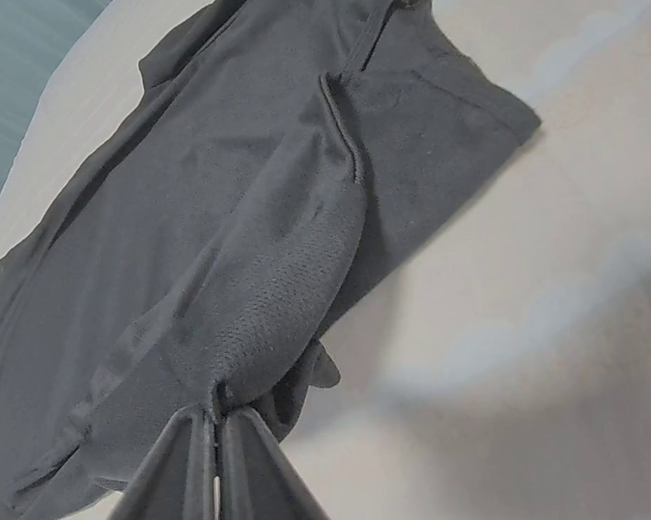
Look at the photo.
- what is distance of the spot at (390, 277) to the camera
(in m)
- About 0.145m.
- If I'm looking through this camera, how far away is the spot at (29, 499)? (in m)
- Around 0.192m.
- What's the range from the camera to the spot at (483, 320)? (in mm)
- Approximately 124mm.
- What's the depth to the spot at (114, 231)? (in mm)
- It's about 258mm away.
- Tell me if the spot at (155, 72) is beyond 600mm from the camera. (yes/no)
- No.
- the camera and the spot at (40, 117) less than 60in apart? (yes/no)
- Yes.
